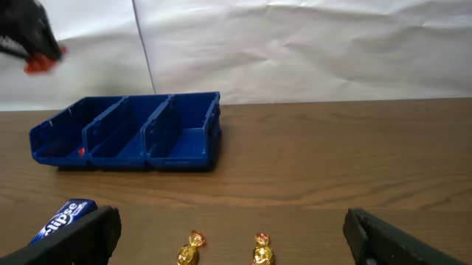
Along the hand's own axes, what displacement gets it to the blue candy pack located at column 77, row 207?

20.6cm left, 15.6cm down, 15.2cm forward

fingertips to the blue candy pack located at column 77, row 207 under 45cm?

Yes

